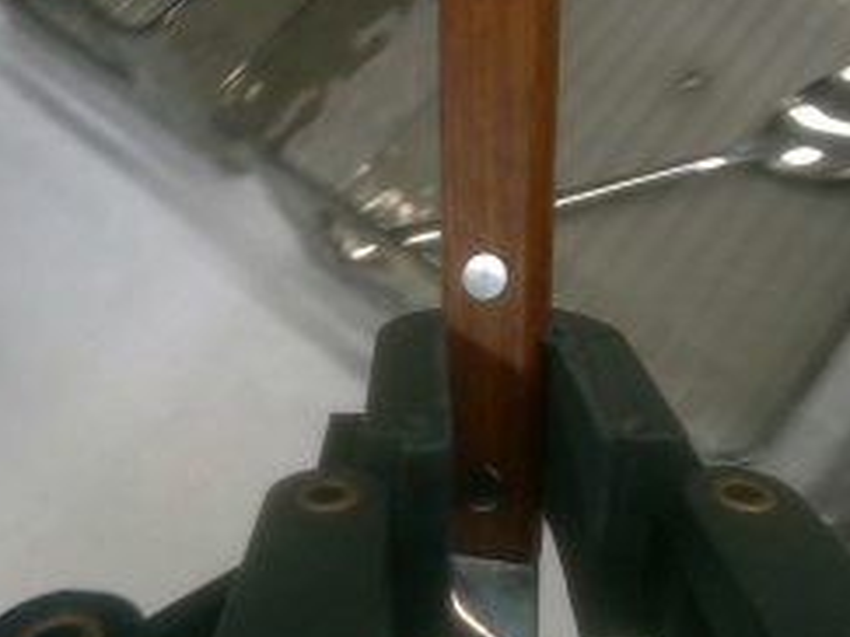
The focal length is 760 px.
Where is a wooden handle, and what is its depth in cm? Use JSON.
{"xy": [512, 89], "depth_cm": 8.0}
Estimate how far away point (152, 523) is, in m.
0.235
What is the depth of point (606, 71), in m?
0.269
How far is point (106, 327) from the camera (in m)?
0.262
